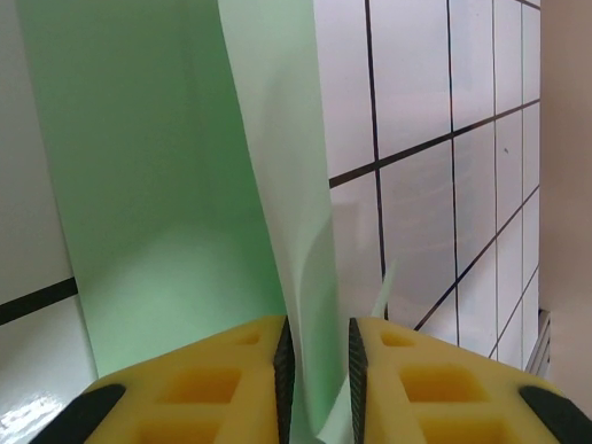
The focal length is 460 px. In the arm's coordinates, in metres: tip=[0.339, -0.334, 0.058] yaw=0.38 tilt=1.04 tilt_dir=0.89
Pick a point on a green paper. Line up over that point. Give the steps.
Green paper: at (150, 165)
Where the gripper would land: (173, 296)
Offset right in the image ≈ -0.007 m
Offset up in the image ≈ 0.035 m
Image right, in the arm's axes = (cos(yaw), sin(yaw)) = (cos(0.38), sin(0.38)) = (0.929, 0.371)
Image up, in the arm's axes = (-sin(yaw), cos(yaw)) = (-0.371, 0.929)
Move = offset right * image right + offset up * image up = -0.007 * (0.929, 0.371) + 0.035 * (-0.371, 0.929) = (-0.019, 0.030) m
New position = tip + move = (0.339, -0.334) + (-0.019, 0.030) = (0.320, -0.304) m
Distance to move = sqrt((-0.019)^2 + 0.030^2) = 0.036 m
Already lined up (within 0.02 m)? 0.036 >= 0.02, so no
